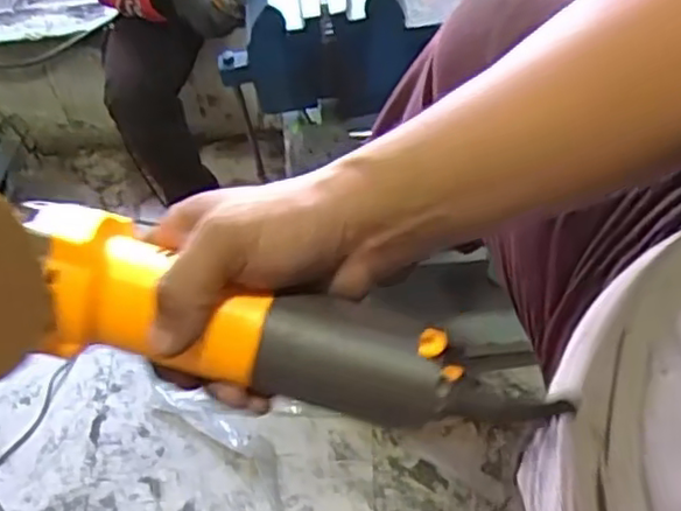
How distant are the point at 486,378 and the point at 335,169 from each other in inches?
51.81

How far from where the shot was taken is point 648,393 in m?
0.35

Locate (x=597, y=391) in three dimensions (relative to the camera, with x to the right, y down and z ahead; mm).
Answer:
(130, 70, 387)

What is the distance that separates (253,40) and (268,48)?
28 mm

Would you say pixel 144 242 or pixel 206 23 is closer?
pixel 144 242

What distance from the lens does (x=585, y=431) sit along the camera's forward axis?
37.9cm

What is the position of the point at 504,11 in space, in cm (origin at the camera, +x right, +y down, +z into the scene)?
(13.2, -19.7, 65.0)

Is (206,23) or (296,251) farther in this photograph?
(206,23)

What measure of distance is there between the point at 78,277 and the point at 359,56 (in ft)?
3.09

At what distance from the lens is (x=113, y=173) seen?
2.08 m

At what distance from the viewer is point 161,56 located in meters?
1.59

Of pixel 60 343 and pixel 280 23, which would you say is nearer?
pixel 60 343

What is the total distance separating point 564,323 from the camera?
0.60 meters

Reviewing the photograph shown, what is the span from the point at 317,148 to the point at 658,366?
873 mm

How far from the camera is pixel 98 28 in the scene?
6.129 feet

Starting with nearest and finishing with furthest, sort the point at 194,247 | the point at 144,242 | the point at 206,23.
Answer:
the point at 194,247 < the point at 144,242 < the point at 206,23

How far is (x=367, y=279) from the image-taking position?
1.280ft

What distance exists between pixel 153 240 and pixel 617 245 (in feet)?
1.13

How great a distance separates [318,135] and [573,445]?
2.850ft

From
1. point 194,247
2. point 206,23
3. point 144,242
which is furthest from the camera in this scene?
point 206,23

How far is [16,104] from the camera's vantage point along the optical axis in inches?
79.17

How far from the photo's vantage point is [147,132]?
1637mm

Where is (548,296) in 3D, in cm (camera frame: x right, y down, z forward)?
(16.4, 3.4, 61.1)
